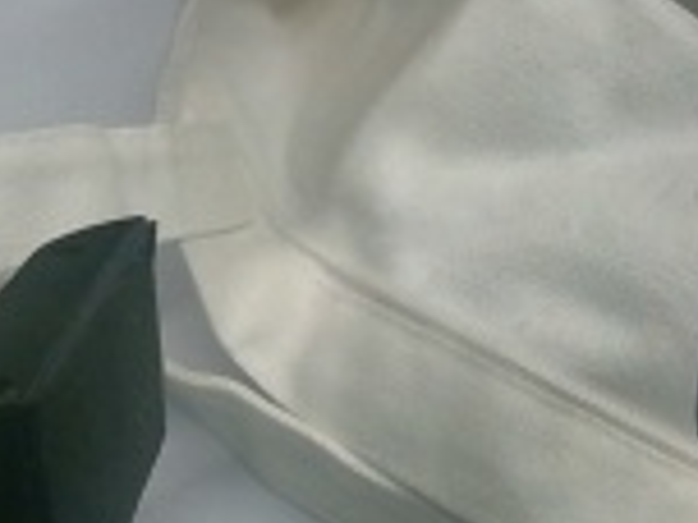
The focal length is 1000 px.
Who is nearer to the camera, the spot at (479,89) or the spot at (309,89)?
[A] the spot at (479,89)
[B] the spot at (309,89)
A
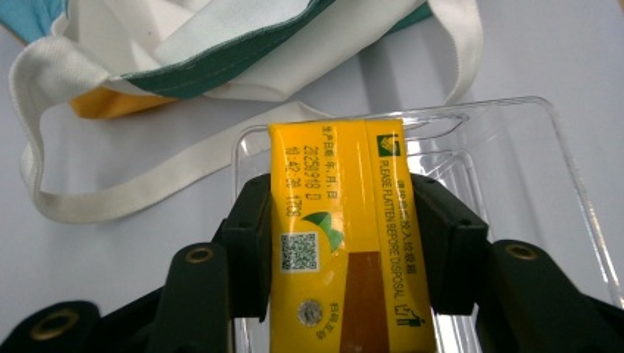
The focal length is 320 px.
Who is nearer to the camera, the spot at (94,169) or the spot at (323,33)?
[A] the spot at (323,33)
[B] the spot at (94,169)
A
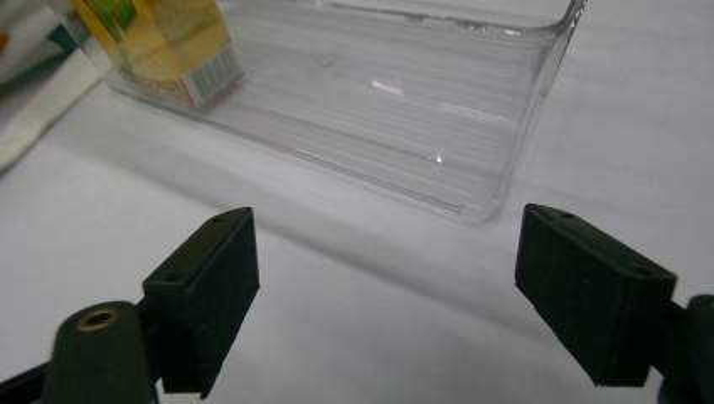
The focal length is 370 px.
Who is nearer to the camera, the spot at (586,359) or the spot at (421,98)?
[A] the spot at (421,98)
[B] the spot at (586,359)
B
